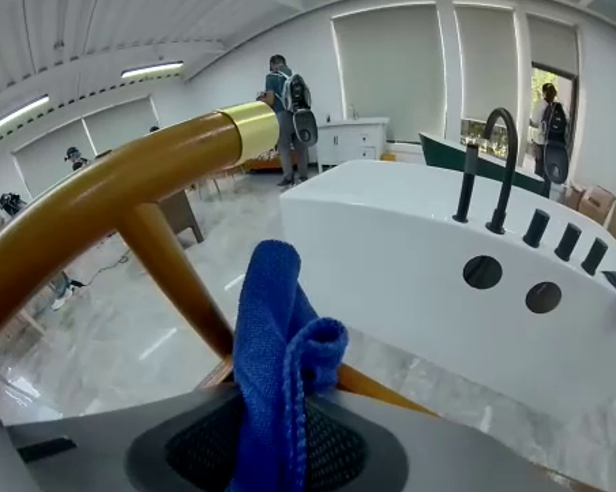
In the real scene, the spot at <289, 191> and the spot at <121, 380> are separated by 121.4 cm, point to point.
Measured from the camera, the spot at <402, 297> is 66.5 cm away.
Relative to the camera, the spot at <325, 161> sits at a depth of 325.6 cm.
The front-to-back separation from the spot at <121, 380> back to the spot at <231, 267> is 75.2 cm.
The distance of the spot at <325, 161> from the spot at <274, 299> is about 345.2 cm.
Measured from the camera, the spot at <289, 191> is 79.3 cm away.
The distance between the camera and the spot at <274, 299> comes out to 9.5 cm.
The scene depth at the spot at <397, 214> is 56.3 cm.
